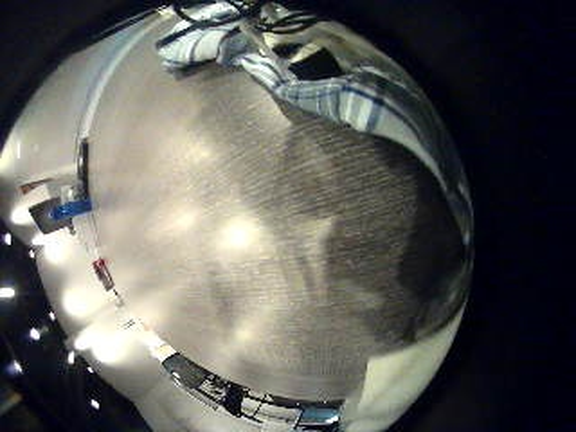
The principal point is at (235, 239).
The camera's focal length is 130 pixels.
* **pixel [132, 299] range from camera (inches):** 13.5
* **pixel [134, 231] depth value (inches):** 5.9
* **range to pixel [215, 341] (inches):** 5.1
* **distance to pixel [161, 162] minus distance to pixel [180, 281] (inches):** -1.3
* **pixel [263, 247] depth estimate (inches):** 2.6
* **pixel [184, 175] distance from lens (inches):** 3.1
